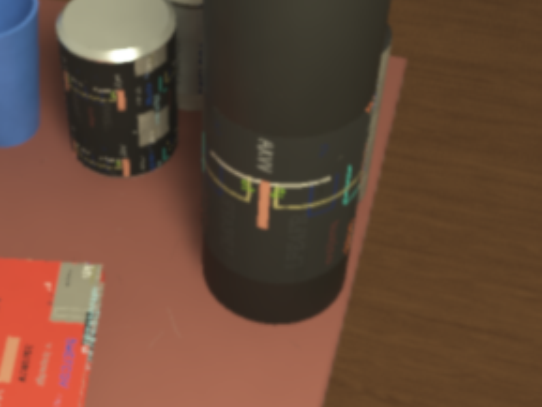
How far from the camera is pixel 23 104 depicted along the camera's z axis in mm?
703

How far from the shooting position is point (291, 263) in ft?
1.960

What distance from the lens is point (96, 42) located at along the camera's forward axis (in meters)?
0.636

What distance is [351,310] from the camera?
1497mm

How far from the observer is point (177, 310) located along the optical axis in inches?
25.31

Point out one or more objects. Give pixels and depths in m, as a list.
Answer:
- can (120, 79): 0.642 m
